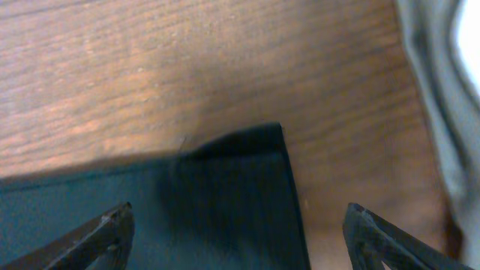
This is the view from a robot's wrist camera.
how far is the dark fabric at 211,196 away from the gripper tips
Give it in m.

0.027

